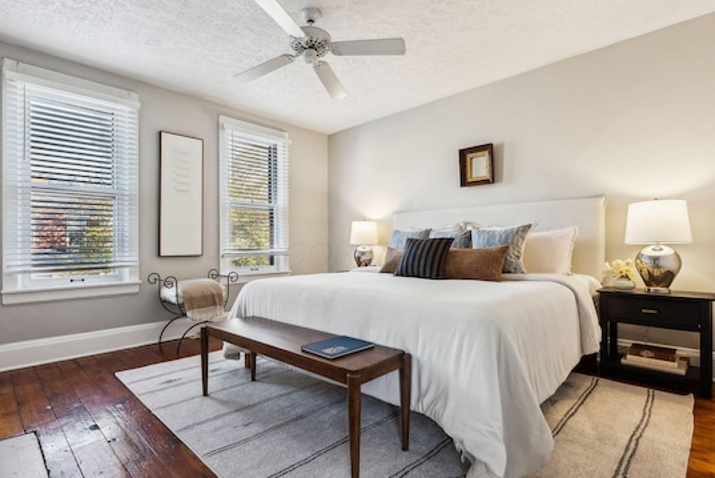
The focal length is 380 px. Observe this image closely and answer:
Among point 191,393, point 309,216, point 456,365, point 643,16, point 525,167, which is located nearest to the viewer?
point 456,365

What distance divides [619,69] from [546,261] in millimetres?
1650

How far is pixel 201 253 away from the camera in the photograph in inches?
156

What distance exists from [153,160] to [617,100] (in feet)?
13.5

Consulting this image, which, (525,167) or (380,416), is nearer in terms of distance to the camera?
(380,416)

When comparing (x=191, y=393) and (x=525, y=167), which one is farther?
(x=525, y=167)

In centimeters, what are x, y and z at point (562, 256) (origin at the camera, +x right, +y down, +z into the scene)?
(156, 14, 294)

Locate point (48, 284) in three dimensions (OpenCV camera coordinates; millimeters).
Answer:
(-2599, 384, 3055)

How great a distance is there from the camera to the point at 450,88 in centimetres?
394

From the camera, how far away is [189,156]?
3.88m

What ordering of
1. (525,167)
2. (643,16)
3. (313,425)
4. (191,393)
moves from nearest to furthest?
(313,425), (191,393), (643,16), (525,167)

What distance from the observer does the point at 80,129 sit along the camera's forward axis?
323 cm

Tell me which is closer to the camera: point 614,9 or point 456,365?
point 456,365

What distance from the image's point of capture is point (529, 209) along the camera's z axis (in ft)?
11.4

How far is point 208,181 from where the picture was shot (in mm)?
4068

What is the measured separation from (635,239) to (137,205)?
161 inches

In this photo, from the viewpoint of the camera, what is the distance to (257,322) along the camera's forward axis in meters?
2.32

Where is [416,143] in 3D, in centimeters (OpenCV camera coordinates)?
(67, -110, 444)

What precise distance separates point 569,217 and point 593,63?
4.22 feet

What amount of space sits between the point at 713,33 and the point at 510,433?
3.17 metres

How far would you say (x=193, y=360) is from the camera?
303cm

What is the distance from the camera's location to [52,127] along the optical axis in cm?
309

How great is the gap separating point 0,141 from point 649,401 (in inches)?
189
